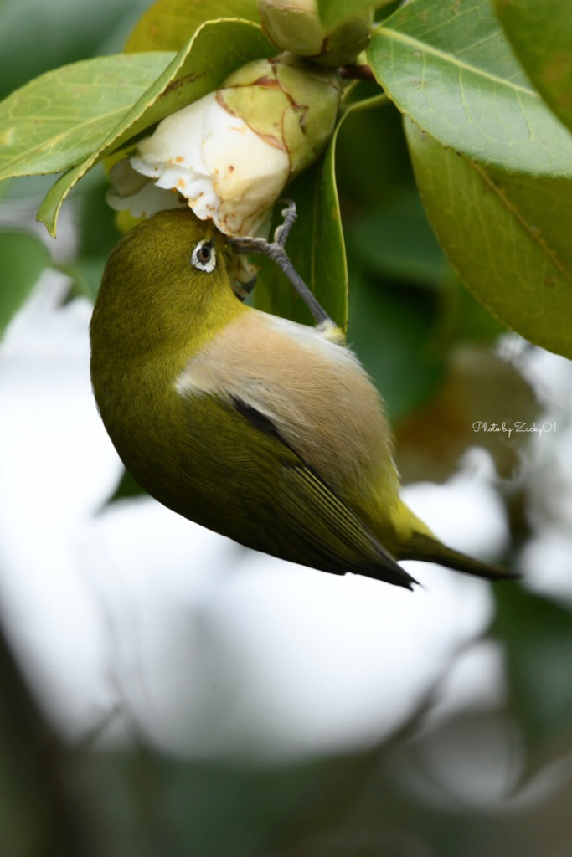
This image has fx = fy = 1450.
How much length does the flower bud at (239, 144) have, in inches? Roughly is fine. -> 2
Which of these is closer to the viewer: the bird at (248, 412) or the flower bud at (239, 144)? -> flower bud
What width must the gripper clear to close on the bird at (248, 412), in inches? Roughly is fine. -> 2
